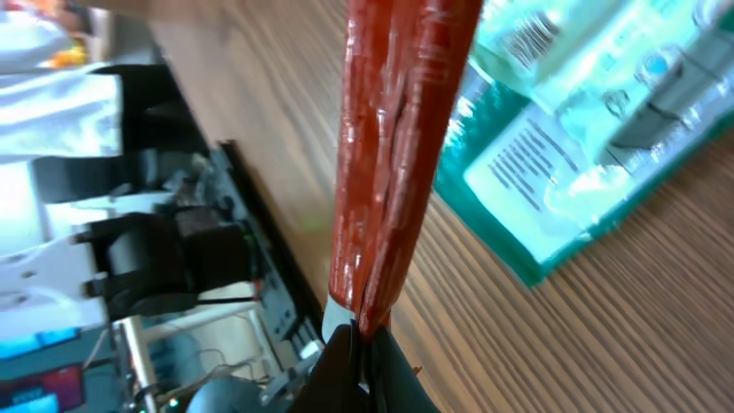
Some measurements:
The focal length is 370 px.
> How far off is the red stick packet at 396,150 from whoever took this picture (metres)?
0.066
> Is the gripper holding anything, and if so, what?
Yes, the black gripper tips are holding the end of a narrow, shiny red packet.
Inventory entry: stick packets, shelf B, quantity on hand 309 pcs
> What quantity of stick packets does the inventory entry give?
The entry gives a quantity of 309 pcs.
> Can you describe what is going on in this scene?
A gripper is holding a long red packet by one end above a brown wood-grain surface. Shiny green and clear plastic packets lie on the surface at the upper right. The left side is blurry, with dark and white equipment and some cables beyond the table edge.
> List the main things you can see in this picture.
There is a long red packet, black gripper tips, green and clear plastic packets, a wooden surface and a blurry background of equipment.
